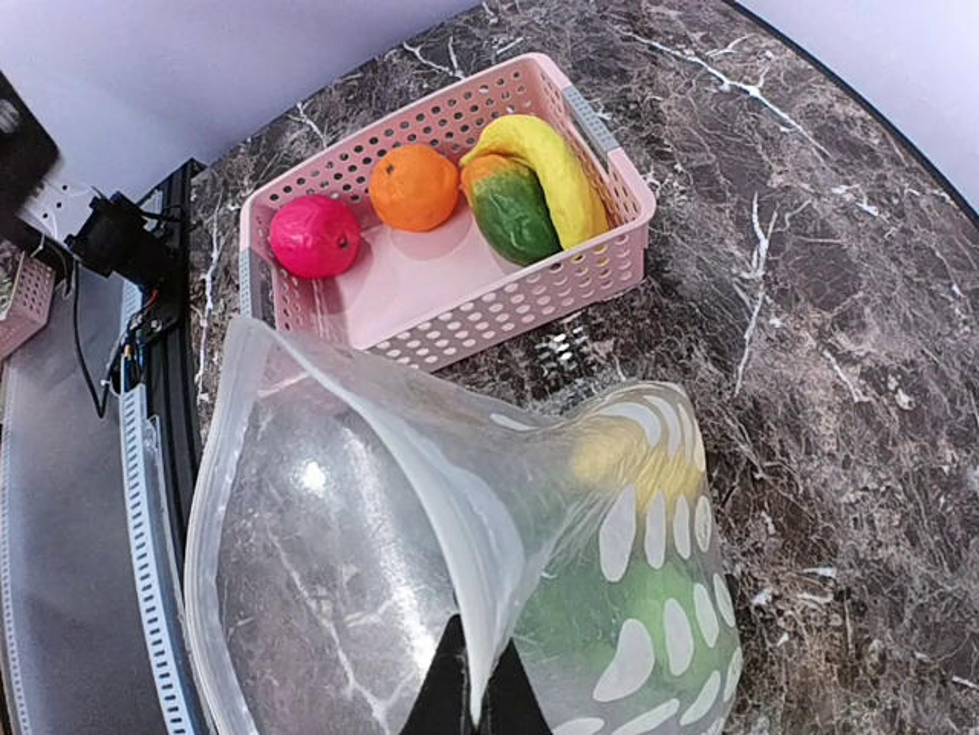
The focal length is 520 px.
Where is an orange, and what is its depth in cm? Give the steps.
Pixel: (413, 182)
Edge pixels: (370, 188), (458, 188)
Span in the image = 458 - 370 = 88 px
Actual span: about 7.1 cm
Depth = focal length * actual span / span in the image = 520 * 7.1 / 88 = 42.0 cm
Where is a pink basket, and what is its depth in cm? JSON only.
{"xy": [403, 276], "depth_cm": 43.3}
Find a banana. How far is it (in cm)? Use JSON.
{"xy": [525, 138], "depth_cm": 36.3}
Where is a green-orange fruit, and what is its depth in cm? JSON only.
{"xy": [505, 192], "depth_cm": 36.7}
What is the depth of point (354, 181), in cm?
44.5
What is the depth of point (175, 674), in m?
0.366
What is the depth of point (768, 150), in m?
0.370
